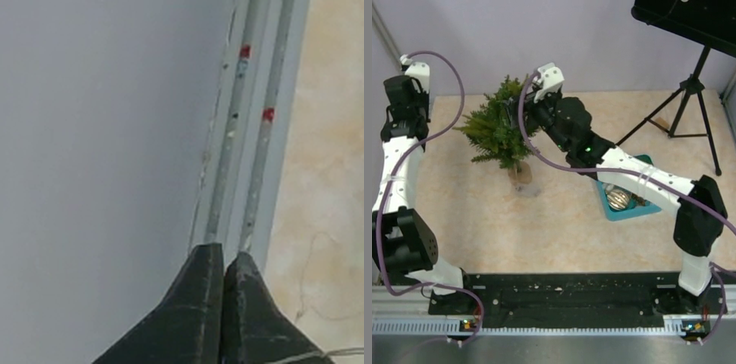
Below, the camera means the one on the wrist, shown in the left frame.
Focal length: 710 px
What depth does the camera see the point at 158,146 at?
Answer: Around 18.2 in
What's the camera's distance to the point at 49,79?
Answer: Around 14.2 in
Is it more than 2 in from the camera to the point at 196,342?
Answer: Yes
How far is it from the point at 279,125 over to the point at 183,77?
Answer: Around 2.9 in
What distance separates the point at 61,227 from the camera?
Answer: Around 15.1 in
